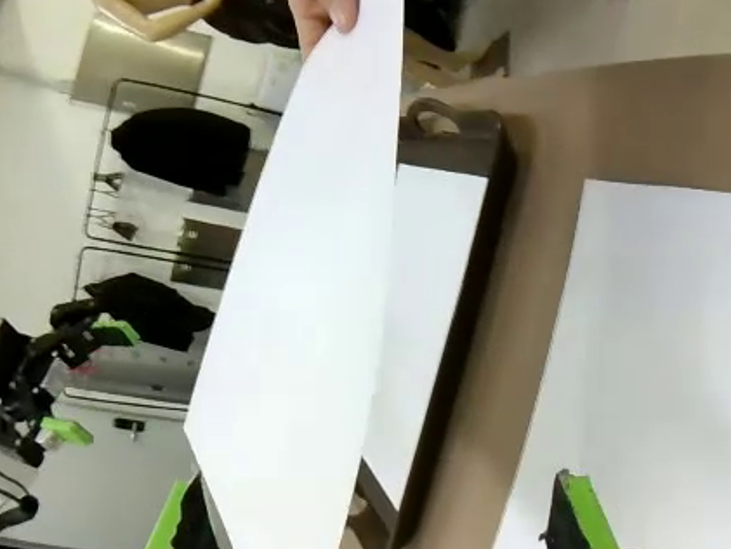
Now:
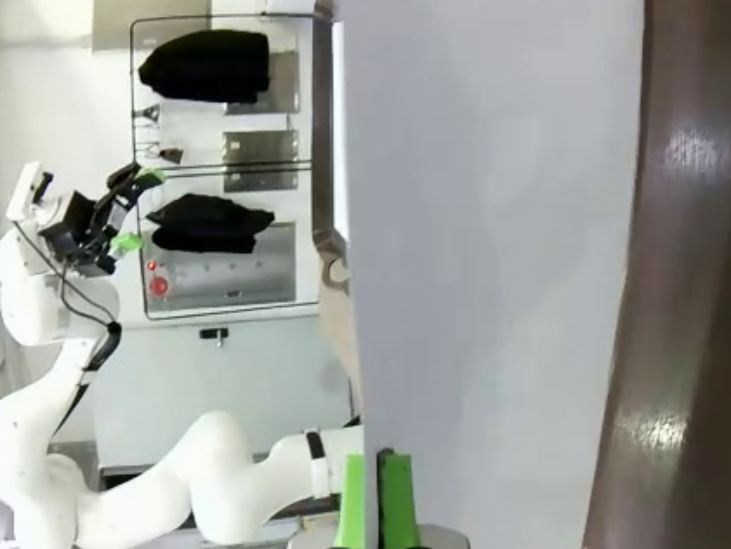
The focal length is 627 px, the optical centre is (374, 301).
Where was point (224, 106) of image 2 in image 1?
[190, 192]
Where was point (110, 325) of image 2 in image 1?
[22, 499]
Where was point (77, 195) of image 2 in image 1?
[5, 326]
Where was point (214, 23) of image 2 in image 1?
[199, 103]
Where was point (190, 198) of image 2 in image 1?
[133, 279]
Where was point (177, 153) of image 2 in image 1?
[131, 229]
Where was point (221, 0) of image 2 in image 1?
[212, 81]
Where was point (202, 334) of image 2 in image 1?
[116, 422]
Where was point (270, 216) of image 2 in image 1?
[211, 316]
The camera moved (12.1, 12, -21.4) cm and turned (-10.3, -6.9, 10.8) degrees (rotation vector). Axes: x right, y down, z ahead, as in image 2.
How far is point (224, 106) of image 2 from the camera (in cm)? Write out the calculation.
Match in image 1: (190, 192)
Lens distortion: too large to triangulate
Estimated depth ≈ 412.8 cm
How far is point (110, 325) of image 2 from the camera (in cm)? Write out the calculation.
Match in image 1: (22, 499)
Lens distortion: too large to triangulate
Estimated depth ≈ 82.2 cm
